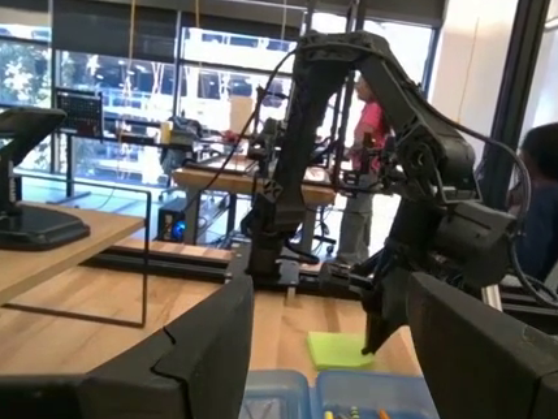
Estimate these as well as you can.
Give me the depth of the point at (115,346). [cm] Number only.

51

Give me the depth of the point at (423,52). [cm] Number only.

401

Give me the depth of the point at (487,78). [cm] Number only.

384

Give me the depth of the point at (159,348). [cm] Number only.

7

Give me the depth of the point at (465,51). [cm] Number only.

385

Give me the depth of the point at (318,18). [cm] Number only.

390

